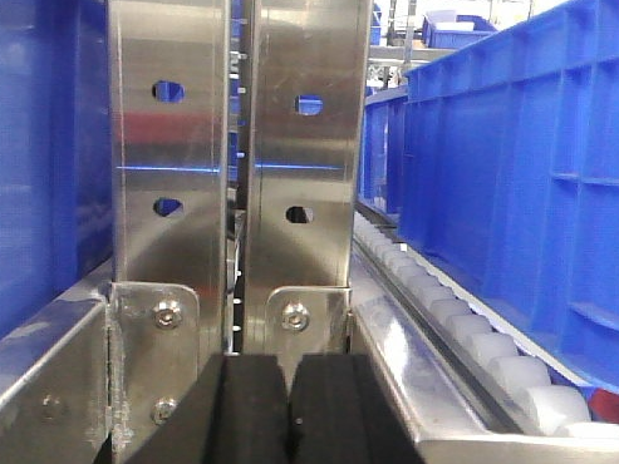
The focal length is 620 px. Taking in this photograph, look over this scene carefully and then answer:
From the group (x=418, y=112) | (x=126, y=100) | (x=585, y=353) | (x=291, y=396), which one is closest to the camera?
(x=291, y=396)

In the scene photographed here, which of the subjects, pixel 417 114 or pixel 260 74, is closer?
pixel 260 74

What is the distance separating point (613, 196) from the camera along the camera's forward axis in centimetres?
24.9

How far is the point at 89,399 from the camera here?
27.5cm

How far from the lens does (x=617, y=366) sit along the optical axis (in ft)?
0.804

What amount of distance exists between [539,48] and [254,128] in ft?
0.514

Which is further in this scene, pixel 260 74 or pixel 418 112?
pixel 418 112

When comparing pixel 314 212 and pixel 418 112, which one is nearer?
pixel 314 212

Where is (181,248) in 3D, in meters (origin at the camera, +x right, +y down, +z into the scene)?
(-0.055, 0.007, 0.263)

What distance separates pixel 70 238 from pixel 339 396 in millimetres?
266

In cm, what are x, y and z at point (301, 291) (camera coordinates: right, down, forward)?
(-0.4, 2.8, 28.6)

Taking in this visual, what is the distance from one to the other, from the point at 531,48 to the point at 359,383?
269mm

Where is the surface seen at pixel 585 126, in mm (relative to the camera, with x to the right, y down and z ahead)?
(114, -44, 261)

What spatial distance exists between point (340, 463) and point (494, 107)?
0.328 metres

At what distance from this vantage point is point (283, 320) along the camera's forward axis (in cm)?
27.9

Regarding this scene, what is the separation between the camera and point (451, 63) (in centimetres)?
45.4

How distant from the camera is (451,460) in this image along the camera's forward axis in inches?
7.45

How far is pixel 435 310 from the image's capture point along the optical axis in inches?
16.24

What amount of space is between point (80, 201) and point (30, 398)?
0.474 feet

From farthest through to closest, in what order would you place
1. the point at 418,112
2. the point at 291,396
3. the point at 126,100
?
1. the point at 418,112
2. the point at 126,100
3. the point at 291,396

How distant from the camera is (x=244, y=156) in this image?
274 millimetres

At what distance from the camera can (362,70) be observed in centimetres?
26.9

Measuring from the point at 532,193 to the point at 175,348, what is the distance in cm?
19.0
